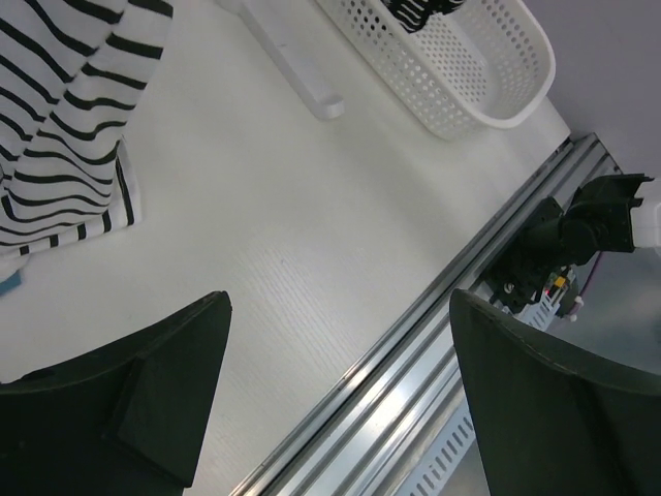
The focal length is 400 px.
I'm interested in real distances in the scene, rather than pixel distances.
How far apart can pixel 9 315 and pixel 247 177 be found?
225 mm

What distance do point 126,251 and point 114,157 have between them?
14.2 centimetres

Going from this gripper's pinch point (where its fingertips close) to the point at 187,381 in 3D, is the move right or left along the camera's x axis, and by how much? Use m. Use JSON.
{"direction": "left", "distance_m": 0.041}

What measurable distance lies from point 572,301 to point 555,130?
0.29 m

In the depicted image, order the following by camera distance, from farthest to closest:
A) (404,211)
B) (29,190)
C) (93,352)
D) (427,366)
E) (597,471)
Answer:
(404,211), (427,366), (29,190), (93,352), (597,471)

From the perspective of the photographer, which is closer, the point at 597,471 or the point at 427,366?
the point at 597,471

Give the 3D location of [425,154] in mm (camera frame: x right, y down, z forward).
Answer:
(115, -122, 521)

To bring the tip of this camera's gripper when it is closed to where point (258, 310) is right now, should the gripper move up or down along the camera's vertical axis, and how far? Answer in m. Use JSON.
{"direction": "down", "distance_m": 0.039}

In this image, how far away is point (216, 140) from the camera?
403mm

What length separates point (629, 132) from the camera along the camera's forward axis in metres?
0.67

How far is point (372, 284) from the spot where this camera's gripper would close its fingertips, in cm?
29.2

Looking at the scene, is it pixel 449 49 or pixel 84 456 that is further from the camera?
pixel 449 49

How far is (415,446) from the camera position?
0.41 meters

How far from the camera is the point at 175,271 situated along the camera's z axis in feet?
1.16

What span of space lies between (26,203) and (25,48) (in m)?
0.10

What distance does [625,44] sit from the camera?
0.61 meters

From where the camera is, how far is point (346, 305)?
418 millimetres

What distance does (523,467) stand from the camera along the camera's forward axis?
0.09 metres

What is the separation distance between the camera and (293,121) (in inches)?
17.65

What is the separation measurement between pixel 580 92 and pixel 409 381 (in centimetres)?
59.1

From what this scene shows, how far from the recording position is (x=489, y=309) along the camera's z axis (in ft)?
0.39

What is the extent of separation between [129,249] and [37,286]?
0.07 meters

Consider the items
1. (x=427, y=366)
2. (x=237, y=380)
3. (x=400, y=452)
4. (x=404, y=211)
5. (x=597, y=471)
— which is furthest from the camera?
(x=404, y=211)

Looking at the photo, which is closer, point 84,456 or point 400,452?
point 84,456

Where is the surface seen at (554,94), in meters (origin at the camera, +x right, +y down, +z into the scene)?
(0.389, -0.275, 0.712)

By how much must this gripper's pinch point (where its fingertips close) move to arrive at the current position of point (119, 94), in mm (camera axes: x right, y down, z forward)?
(-101, -90, 35)

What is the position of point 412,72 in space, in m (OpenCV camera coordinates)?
(0.090, -0.205, 0.468)
